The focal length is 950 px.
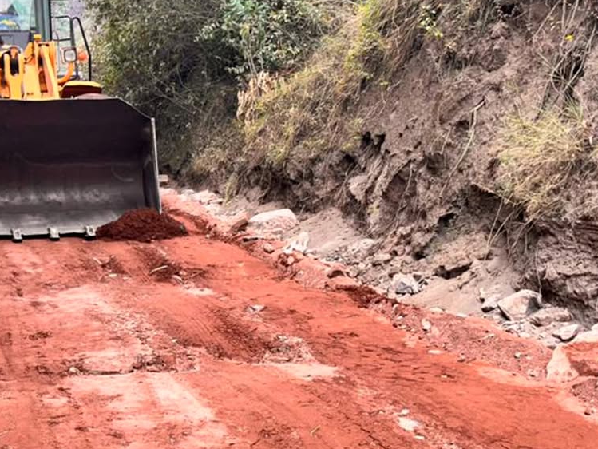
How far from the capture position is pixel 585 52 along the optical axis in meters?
7.79

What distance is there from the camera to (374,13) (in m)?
10.6

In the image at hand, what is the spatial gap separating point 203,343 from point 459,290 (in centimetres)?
228

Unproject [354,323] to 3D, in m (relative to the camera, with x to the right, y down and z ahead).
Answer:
(0.40, 0.72, 6.97)

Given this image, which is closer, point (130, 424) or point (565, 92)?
point (130, 424)

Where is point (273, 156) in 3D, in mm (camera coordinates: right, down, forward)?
(-326, -860, 12004)

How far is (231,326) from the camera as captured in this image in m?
6.63

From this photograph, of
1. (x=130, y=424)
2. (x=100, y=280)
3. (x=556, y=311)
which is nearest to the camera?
(x=130, y=424)

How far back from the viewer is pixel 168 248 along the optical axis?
9464 millimetres

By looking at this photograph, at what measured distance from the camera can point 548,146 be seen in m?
7.27

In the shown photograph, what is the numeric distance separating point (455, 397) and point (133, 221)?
220 inches

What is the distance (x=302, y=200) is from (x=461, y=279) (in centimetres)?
388

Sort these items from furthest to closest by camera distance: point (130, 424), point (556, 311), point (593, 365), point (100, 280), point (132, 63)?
point (132, 63)
point (100, 280)
point (556, 311)
point (593, 365)
point (130, 424)

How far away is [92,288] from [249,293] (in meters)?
1.29

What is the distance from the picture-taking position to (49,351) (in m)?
5.89

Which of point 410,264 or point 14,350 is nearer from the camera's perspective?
point 14,350

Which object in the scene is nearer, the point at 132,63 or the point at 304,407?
the point at 304,407

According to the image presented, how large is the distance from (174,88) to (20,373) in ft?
39.5

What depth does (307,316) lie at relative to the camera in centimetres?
709

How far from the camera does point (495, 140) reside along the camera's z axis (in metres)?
8.07

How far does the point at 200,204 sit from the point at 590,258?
7844 mm

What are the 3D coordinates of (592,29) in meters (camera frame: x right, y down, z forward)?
(2.35, -1.57, 7.84)

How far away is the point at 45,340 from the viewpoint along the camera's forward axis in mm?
6125
